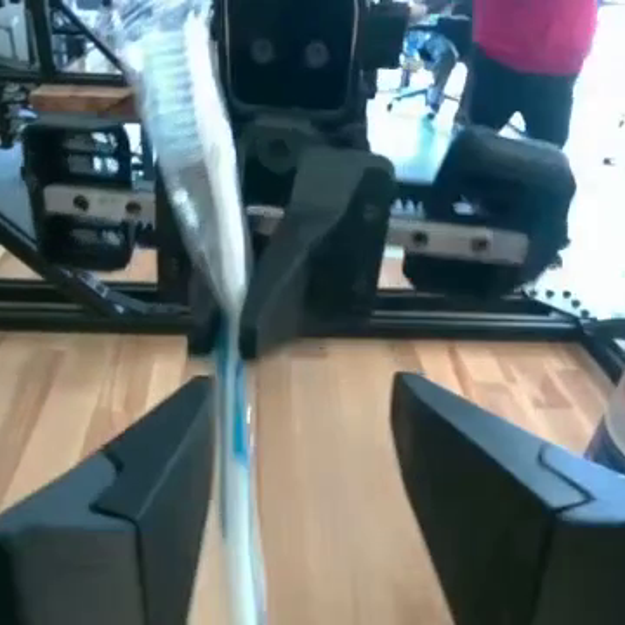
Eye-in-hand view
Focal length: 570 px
In the gripper's frame of reference, is the plastic-wrapped toothbrush up or down from the jaws' axis, and how much? No need to be exact. Nudge it 0.05 metres up.
gripper pushed 0.06 metres where it points... still short of the plastic-wrapped toothbrush? Answer yes or no. no
Whether the plastic-wrapped toothbrush is to the gripper's right. Answer yes or no. no
